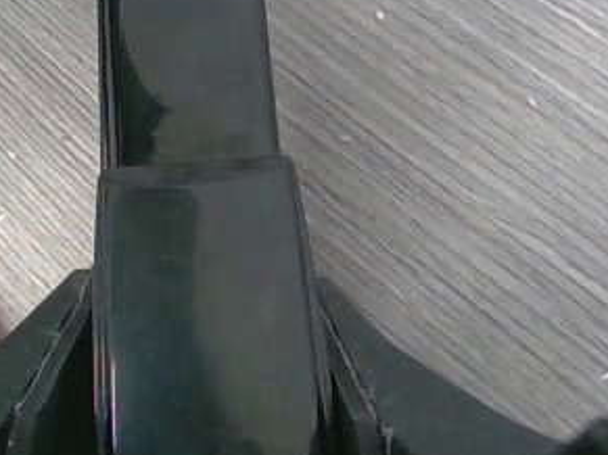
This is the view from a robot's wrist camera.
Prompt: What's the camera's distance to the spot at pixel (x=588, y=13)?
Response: 21.0 cm

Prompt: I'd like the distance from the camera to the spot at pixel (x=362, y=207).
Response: 20.1 cm

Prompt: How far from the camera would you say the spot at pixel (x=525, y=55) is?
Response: 20.8 cm

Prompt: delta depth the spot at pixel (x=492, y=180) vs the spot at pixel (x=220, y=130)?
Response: 8.6 cm

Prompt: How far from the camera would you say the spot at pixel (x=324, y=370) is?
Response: 10.4 cm

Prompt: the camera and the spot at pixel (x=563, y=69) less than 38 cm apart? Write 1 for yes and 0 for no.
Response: 1

